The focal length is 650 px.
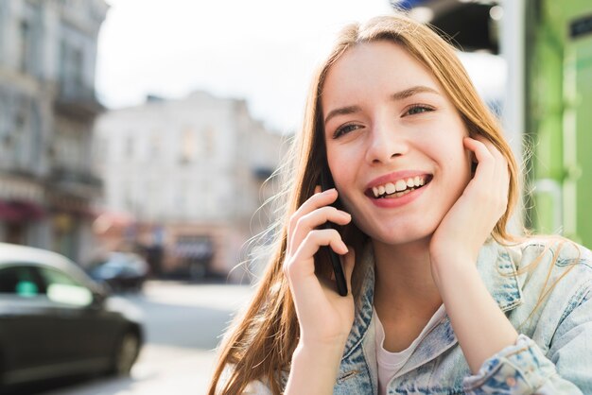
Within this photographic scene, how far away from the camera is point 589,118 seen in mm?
3354

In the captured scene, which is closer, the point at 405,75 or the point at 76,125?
the point at 405,75

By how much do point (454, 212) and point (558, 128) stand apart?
236 cm

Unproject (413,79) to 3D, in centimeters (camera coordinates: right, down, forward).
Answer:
(30, -30, 165)

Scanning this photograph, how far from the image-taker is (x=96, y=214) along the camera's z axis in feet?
106

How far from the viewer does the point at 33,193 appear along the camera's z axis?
27.5 metres

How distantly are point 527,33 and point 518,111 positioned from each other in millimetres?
445

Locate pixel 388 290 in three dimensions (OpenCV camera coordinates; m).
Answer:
(0.26, 0.26, 1.83)

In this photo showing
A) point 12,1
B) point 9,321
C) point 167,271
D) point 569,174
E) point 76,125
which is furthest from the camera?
point 167,271

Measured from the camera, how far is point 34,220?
27203 mm

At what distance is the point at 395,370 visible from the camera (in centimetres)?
167

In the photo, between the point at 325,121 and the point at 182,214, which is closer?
the point at 325,121

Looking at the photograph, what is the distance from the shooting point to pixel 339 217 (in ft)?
5.62

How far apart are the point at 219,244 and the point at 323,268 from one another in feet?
153

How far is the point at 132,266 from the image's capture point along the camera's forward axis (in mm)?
29609

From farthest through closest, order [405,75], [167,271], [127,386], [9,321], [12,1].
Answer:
[167,271] > [12,1] > [127,386] > [9,321] > [405,75]

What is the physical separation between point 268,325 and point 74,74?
3039 cm

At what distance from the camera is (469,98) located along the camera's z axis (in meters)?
1.73

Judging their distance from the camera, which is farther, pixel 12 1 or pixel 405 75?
pixel 12 1

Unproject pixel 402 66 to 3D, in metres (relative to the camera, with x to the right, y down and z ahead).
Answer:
(0.27, -0.33, 1.66)

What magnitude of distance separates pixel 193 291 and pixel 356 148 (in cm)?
3141

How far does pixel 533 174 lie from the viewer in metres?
3.54

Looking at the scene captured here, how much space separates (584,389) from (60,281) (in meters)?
7.52
